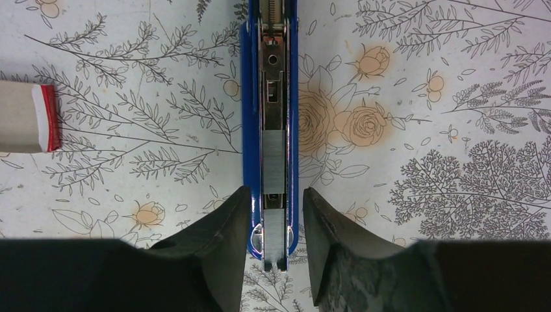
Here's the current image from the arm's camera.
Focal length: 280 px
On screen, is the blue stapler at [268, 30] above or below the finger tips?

In the image, the blue stapler at [268, 30] is above the finger tips.

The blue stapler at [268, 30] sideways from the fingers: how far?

Around 0.004 m left.

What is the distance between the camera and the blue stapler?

Roughly 0.134 m from the viewpoint.

